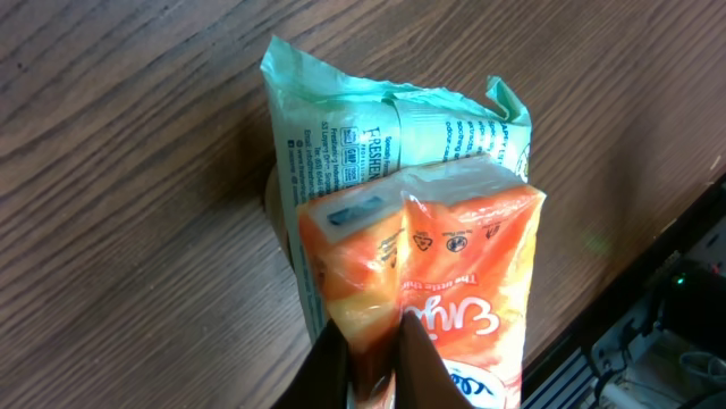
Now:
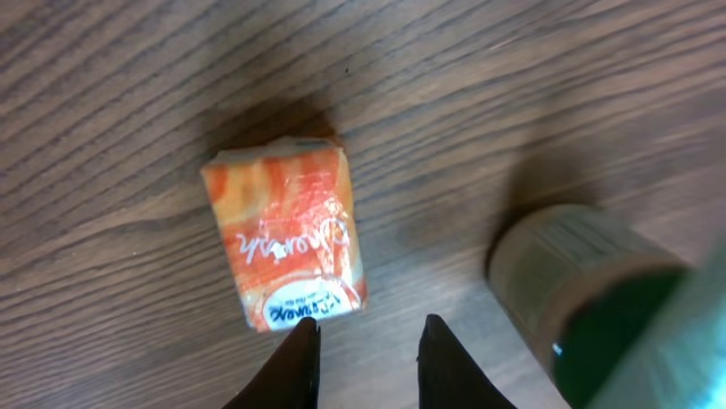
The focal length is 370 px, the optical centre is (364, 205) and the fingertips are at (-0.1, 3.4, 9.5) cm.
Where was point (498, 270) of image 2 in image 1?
[271, 202]
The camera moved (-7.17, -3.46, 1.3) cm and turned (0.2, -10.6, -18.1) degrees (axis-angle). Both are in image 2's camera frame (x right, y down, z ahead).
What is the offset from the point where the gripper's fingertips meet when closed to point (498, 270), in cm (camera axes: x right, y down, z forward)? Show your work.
Match in image 1: (271, 202)
Lens distortion: small
Without the rotation = (271, 202) rotated by (-0.2, 10.6, 18.1) degrees = (345, 186)
Disparity in x = 345 - 498 = -153 px
Pixels from centre = 345 - 364 = -19 px
Depth = (focal length × move right - pixels from centre × move ahead) / disparity = (370 × (-7.17) - (-19) × 1.3) / (-153) = (-2652.9 - (-24.7)) / (-153) = -2628.2 / (-153) = 17.2 cm
Right of the camera = (x - centre x) × depth / focal length = (498 - 364) × 17.2 / 370 = 6.2 cm
Down from the camera = (y - centre y) × depth / focal length = (270 - 205) × 17.2 / 370 = 3.0 cm
Offset = (right, down, depth) - fingertips = (6.2, 3.0, 17.2) - (-0.1, 3.4, 9.5) = (6.3, -0.4, 7.7) cm
Between the fingers? no
